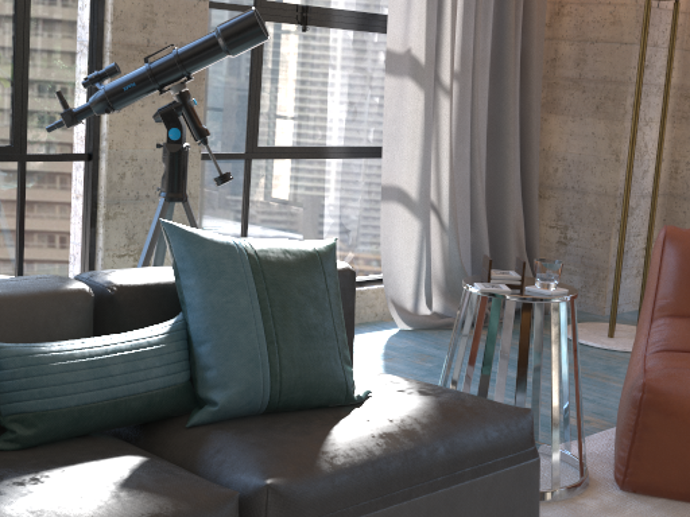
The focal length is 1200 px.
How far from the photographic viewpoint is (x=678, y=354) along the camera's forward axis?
3.97 metres

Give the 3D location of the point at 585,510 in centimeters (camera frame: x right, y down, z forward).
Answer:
(71, 74, 349)

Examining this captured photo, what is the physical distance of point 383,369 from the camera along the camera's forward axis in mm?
4960

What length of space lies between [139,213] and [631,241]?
292 centimetres

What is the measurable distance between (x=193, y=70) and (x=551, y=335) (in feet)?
4.91

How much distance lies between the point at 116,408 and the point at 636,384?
5.63 ft

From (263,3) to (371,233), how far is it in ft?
4.28

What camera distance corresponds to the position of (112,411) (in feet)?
8.88

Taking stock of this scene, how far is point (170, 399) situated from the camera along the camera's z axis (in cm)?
283

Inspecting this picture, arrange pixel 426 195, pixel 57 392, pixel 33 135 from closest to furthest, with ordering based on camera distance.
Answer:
pixel 57 392
pixel 33 135
pixel 426 195

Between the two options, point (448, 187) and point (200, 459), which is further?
point (448, 187)

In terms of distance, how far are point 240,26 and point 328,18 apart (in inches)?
59.2

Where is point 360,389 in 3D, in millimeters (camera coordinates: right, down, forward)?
(41, 343, 3122)

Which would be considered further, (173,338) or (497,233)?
(497,233)

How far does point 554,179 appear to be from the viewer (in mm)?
6557

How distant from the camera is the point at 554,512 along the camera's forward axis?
3465mm

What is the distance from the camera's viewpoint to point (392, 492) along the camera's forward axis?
282 centimetres

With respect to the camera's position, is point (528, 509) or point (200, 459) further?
point (528, 509)

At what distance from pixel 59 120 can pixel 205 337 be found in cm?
153

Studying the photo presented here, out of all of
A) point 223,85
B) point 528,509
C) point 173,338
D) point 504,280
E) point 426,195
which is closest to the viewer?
point 173,338

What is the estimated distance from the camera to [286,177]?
5.40 meters

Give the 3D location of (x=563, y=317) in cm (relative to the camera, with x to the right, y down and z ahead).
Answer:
(70, 19, 379)

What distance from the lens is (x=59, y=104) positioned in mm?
4101
